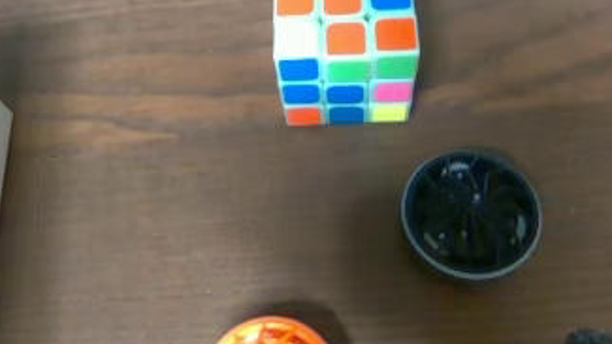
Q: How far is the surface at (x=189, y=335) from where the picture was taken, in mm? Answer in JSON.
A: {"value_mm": 253}
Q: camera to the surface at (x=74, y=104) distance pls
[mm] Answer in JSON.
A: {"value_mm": 302}
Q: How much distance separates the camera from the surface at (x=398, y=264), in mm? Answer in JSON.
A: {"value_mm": 257}
